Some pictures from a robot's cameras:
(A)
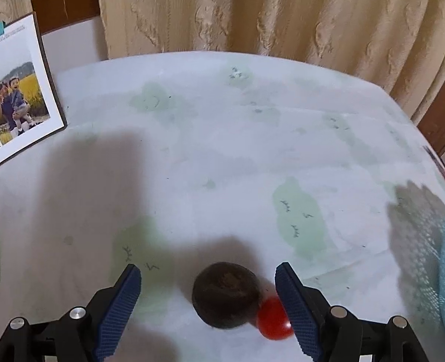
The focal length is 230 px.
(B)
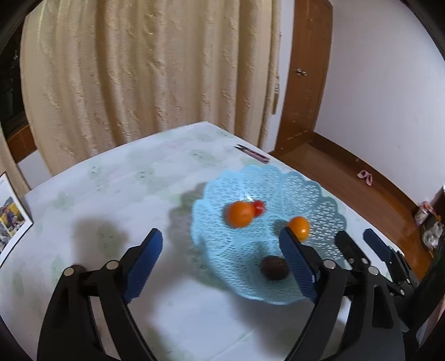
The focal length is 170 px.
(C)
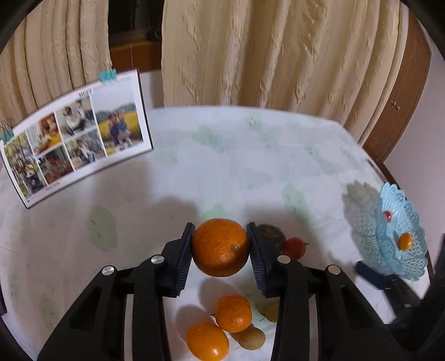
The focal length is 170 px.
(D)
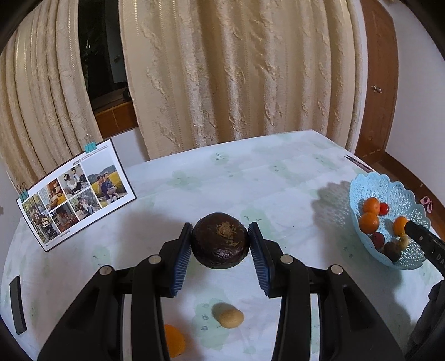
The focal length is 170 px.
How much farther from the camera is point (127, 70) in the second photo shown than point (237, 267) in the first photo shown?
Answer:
35.1 cm
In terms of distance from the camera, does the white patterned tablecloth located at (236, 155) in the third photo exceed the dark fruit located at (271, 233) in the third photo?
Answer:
Yep
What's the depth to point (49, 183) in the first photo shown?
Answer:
16.1 cm
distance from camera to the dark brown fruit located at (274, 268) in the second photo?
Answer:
17.4 cm
